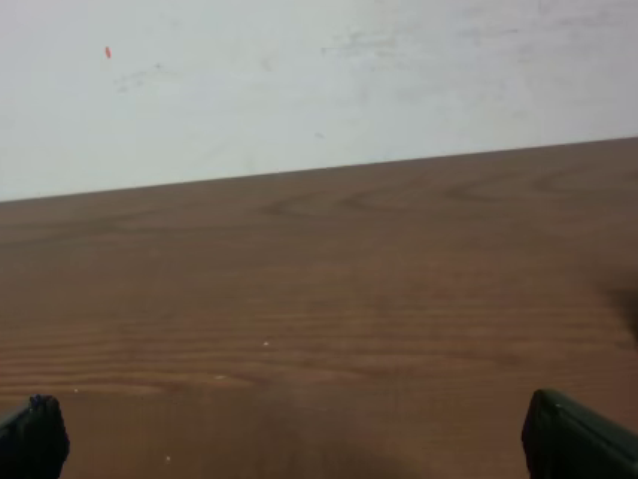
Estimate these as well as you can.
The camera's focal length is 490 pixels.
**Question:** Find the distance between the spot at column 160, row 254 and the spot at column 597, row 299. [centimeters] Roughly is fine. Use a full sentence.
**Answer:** The vector from the spot at column 160, row 254 to the spot at column 597, row 299 has a length of 37 centimeters.

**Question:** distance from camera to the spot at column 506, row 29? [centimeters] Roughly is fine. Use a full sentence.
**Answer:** The spot at column 506, row 29 appears at a camera distance of 55 centimeters.

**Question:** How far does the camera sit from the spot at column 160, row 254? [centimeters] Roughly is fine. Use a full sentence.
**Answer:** In this image, the depth of the spot at column 160, row 254 is roughly 47 centimeters.

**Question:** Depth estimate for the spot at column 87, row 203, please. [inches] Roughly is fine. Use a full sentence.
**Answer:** Along the camera's viewing axis, the spot at column 87, row 203 is 23 inches out.

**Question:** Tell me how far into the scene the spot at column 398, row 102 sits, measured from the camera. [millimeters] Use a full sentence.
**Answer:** The spot at column 398, row 102 sits 580 millimeters from the camera.

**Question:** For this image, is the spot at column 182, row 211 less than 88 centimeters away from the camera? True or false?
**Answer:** True

